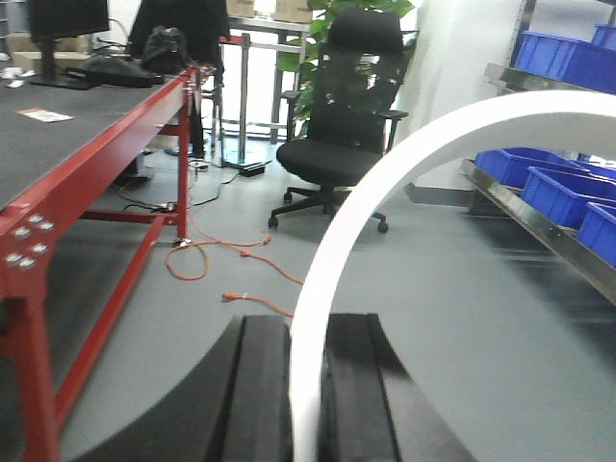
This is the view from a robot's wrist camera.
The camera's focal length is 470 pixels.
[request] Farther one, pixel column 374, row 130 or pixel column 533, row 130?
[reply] pixel column 374, row 130
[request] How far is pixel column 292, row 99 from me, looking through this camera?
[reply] 2.33 m
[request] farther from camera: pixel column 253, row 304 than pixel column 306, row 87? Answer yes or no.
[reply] no
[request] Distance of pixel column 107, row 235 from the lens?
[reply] 2.18 m
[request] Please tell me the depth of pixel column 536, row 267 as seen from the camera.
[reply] 2.34 m
